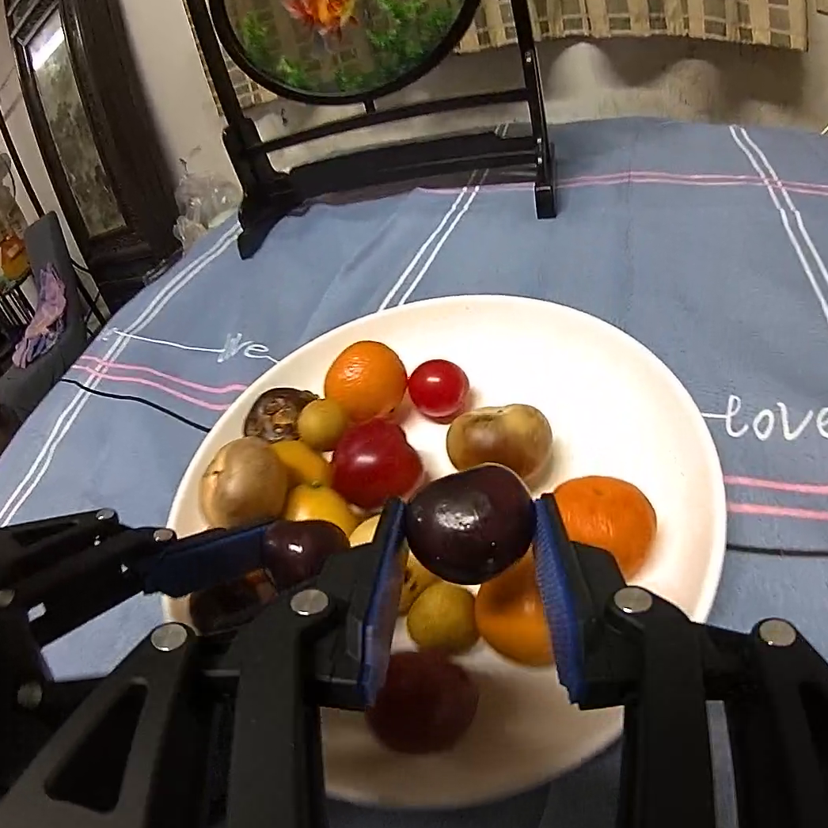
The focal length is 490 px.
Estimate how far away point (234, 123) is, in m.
0.458
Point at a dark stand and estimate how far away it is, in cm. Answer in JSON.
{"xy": [271, 192], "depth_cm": 52.7}
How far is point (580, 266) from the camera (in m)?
0.347
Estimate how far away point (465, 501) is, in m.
0.110
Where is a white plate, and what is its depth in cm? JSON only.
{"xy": [622, 417], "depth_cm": 22.3}
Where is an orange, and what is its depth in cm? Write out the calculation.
Position in the image: (367, 374)
Edges: (339, 354), (395, 407)
Apparent size = √((395 − 339)² + (407 − 354)²) = 77 px
Real size ≈ 4.0 cm
Distance from the camera = focal length × real size ÷ apparent size = 490 × 4.0 ÷ 77 = 25.5 cm
